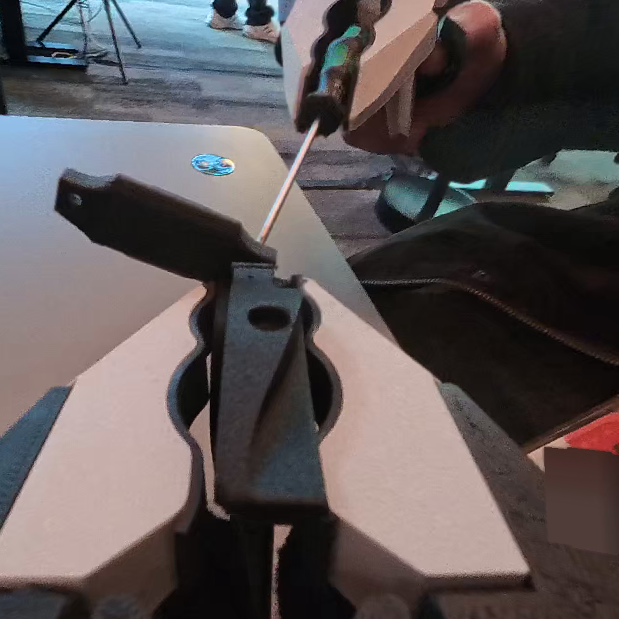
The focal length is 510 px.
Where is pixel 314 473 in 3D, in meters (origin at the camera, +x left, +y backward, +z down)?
(0.000, -0.078, 0.025)

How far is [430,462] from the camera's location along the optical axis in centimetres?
8.0

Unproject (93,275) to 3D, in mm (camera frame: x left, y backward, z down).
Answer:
(126, -287, -18)

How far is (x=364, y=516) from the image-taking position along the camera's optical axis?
7.0 centimetres

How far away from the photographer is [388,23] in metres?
0.228

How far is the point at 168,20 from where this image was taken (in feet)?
10.437

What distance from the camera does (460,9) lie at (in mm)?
323

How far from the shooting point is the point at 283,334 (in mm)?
103

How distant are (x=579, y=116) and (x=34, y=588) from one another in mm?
425

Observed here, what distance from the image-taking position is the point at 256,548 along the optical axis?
0.267 ft

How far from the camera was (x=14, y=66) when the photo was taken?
220.1cm
